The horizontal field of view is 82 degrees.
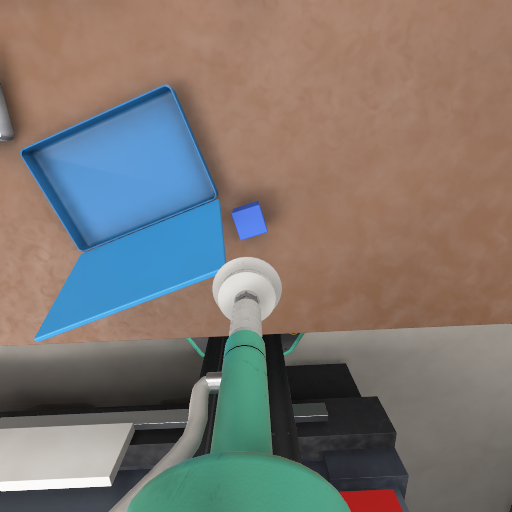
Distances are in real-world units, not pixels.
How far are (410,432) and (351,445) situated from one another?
962 millimetres

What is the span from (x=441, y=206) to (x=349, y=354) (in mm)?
1209

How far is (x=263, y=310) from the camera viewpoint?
0.581 ft

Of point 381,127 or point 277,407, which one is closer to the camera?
point 381,127

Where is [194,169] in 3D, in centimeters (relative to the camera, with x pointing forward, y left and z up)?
(49.1, 10.3, 14.5)

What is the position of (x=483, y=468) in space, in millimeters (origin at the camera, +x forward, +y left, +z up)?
(1844, -1434, -1340)

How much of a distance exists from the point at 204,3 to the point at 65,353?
1.669 metres

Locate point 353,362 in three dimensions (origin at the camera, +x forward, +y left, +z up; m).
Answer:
(1.569, -0.523, -0.571)

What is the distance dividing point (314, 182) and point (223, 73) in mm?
222

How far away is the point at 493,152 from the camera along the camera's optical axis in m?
0.495

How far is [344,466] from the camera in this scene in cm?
100.3

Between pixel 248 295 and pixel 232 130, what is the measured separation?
38.5cm

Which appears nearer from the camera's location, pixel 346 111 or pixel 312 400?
pixel 346 111

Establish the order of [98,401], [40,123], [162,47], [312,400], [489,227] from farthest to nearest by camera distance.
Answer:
[98,401] > [312,400] > [489,227] > [40,123] > [162,47]

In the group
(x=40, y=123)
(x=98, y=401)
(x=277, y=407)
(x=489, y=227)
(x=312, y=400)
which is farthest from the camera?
(x=98, y=401)

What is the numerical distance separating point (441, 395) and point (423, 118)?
1.734 m

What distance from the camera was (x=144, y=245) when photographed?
1.467 feet

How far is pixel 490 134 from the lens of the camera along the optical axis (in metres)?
0.485

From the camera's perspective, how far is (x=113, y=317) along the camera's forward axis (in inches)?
22.81

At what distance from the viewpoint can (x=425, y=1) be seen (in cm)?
42.6

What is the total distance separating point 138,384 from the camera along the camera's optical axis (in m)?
1.587

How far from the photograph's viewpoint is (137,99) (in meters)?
0.435

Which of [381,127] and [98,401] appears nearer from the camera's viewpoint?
[381,127]
